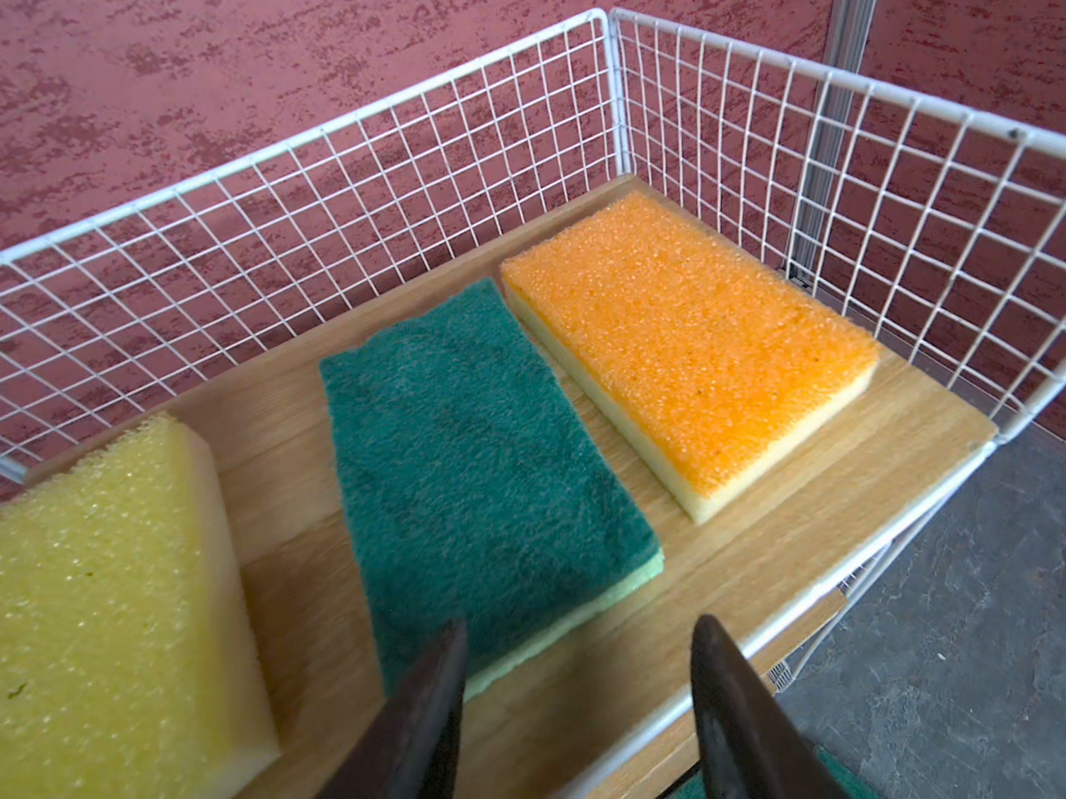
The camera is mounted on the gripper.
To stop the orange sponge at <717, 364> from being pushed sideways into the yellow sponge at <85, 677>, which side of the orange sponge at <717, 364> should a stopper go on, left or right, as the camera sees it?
left
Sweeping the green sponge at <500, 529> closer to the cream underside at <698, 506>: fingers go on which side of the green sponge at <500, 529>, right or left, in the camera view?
left
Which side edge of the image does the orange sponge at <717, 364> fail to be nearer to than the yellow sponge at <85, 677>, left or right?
left
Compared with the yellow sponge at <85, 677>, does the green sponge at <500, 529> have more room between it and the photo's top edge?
no
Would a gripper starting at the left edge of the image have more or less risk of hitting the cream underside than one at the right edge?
less
